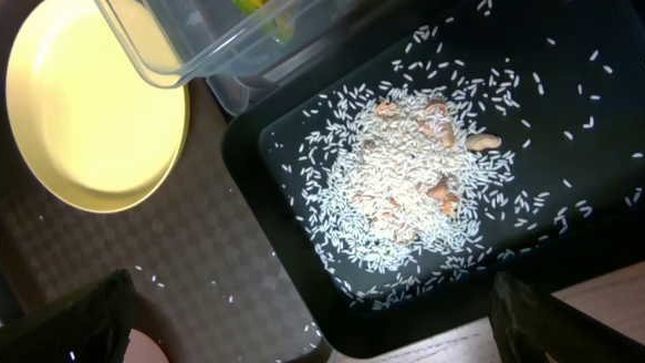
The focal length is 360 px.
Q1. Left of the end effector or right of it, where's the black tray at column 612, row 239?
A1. The lateral correction needed for the black tray is to the right.

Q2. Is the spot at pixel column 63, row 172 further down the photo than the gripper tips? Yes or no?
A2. No.

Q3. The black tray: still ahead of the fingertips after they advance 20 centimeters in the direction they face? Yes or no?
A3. no

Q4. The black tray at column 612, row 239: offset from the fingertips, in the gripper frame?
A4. In the tool frame, the offset from the fingertips to the black tray at column 612, row 239 is 18.4 centimeters right, 5.6 centimeters down and 10.8 centimeters forward.

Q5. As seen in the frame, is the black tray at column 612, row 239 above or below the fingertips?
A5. The black tray at column 612, row 239 appears above the fingertips in the frame.

